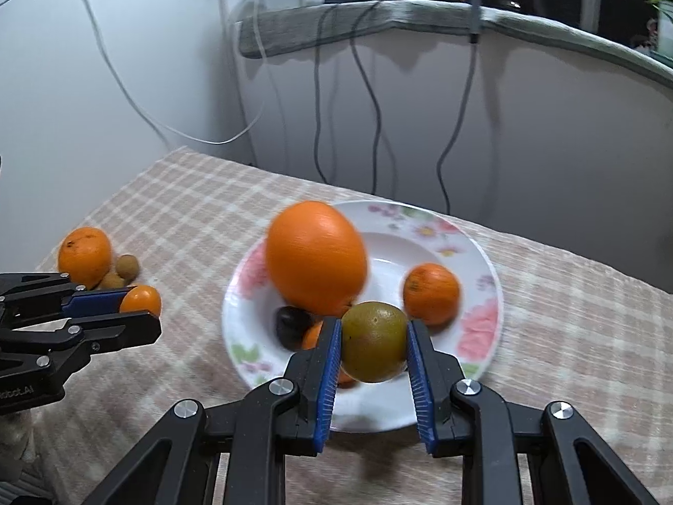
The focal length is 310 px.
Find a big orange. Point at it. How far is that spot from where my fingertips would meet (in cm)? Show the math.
Where the fingertips would meet: pixel (372, 334), depth ~ 12.9 cm
Big orange: pixel (316, 257), depth ~ 17.7 cm
Ahead = object depth - fingertip depth = 17.7 - 12.9 = 4.8 cm
Right of the fingertips ~ -3.2 cm
Down from the fingertips ~ -3.1 cm
Straight-line distance = sqrt(ahead**2 + right**2 + down**2) = sqrt(4.8**2 + (-3.2)**2 + (-3.1)**2) = 6.5 cm
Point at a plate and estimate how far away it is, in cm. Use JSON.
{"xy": [474, 328], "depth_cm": 17.6}
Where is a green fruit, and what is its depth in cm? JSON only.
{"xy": [374, 348], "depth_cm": 11.2}
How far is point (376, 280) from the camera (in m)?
0.231
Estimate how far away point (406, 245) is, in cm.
24.0
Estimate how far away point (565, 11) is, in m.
0.665
